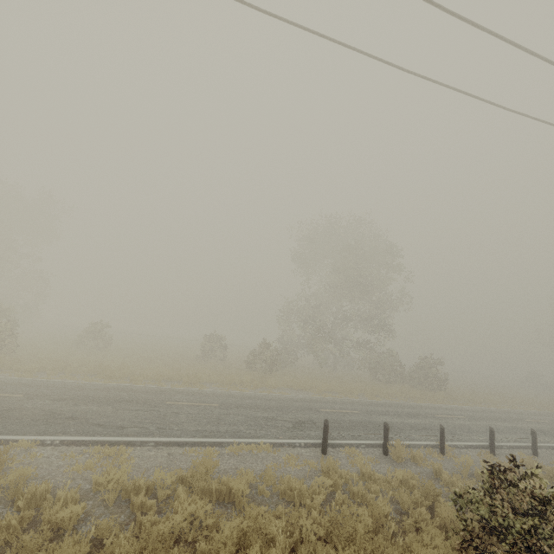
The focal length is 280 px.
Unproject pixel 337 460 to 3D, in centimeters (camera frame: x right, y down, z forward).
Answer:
(192, 583, 882)

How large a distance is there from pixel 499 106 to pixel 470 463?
11272 millimetres

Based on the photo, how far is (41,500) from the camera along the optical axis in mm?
5312

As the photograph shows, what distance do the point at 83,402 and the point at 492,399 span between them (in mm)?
31779

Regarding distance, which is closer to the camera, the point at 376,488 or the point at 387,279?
the point at 376,488

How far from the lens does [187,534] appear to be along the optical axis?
5.07 m

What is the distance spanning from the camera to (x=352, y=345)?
28.3 m

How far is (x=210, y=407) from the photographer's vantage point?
12.1 meters

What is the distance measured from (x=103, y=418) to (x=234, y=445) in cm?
458

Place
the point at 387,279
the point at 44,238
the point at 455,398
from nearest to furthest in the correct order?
the point at 455,398
the point at 387,279
the point at 44,238

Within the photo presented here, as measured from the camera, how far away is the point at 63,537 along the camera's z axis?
475cm

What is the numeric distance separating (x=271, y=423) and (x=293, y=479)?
3974 millimetres

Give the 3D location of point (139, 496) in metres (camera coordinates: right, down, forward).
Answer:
(-2.70, 4.32, 5.45)

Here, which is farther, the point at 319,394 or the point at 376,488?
the point at 319,394

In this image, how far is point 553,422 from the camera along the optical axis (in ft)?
60.4

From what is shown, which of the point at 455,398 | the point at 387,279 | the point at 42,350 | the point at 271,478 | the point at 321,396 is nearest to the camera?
the point at 271,478

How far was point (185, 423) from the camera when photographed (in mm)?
9930

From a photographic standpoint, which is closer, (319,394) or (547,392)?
(319,394)

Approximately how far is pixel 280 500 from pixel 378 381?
25.2 metres

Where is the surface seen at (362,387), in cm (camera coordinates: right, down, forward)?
(734, 950, 2384)

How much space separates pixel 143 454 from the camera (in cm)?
777

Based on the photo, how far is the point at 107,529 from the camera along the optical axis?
4.91m
